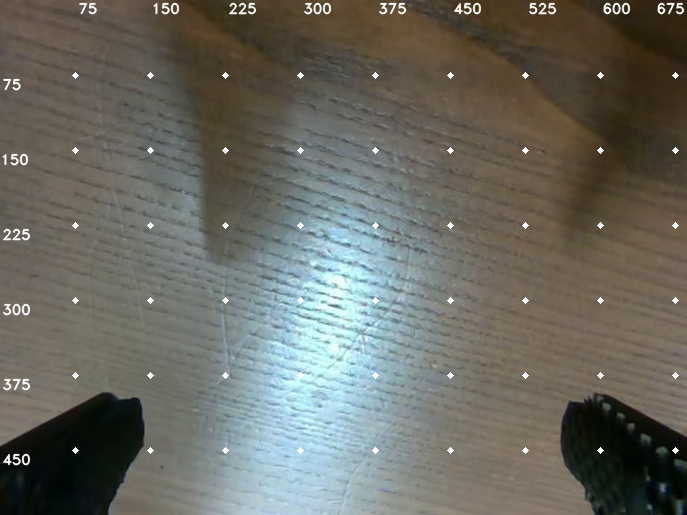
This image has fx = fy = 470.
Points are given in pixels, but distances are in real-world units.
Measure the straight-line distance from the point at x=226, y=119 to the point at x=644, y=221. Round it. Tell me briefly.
Just about 4 in.

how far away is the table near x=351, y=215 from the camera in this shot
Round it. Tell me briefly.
Maybe 5 in.

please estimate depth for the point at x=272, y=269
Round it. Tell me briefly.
The depth is 5 in.

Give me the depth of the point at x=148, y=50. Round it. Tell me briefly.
Depth: 4 in.

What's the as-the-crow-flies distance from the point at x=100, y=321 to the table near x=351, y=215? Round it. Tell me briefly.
About 3 in apart.

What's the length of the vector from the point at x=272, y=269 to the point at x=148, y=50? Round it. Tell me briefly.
About 2 in, straight-line.

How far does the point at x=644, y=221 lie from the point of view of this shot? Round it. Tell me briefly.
I'd say 5 in.

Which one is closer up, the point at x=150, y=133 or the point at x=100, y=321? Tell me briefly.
Pretty sure it's the point at x=150, y=133.

